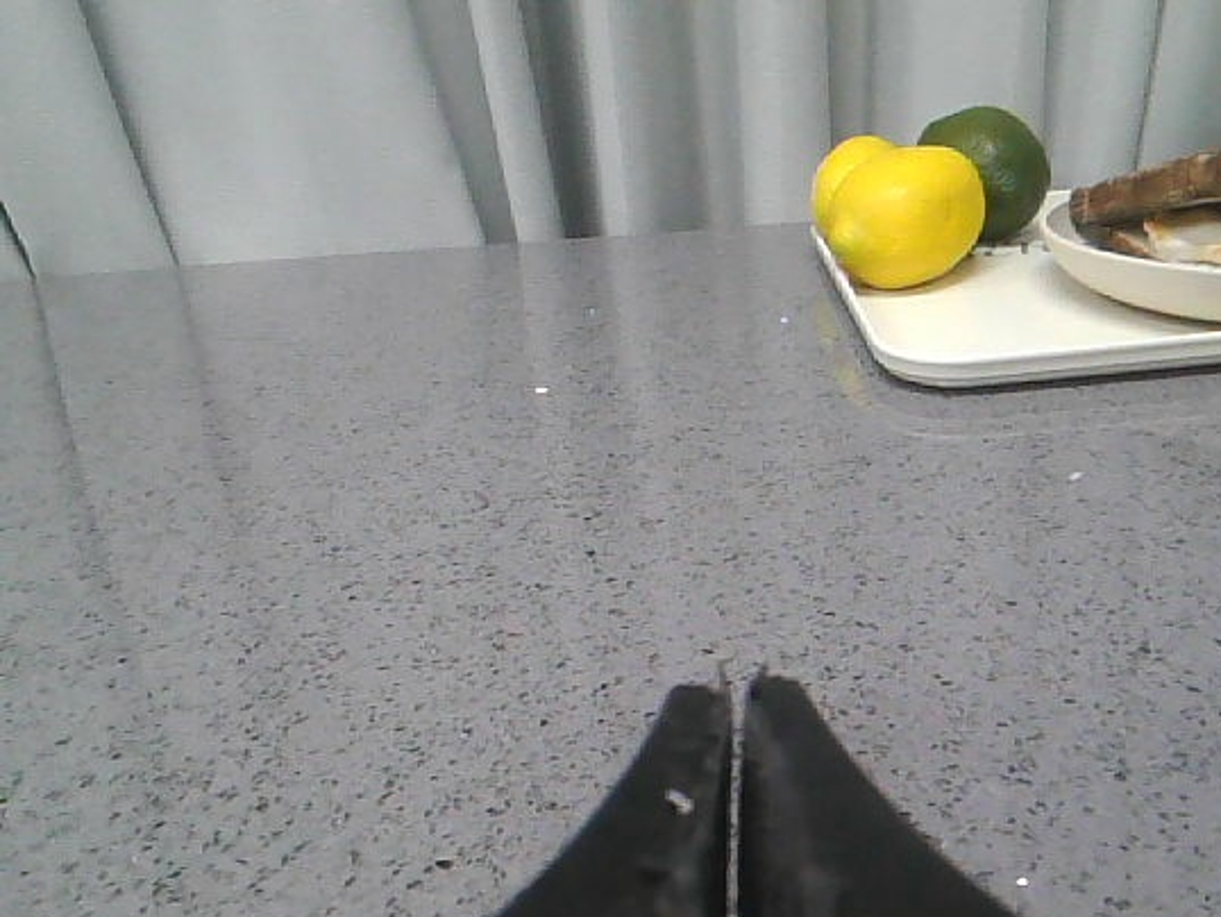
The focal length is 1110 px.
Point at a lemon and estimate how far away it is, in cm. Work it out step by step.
Position in the image: (904, 214)
Opposite edges: (824, 217), (983, 217)
Span in pixels = 983 − 824 = 159 px
Actual span ≈ 7.4 cm
Distance = focal length × actual span / span in pixels = 1110 × 7.4 / 159 = 51.7 cm
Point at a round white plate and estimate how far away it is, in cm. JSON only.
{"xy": [1208, 293], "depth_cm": 42.6}
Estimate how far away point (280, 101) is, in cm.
64.5
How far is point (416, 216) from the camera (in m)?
0.68
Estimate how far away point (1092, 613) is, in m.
0.27
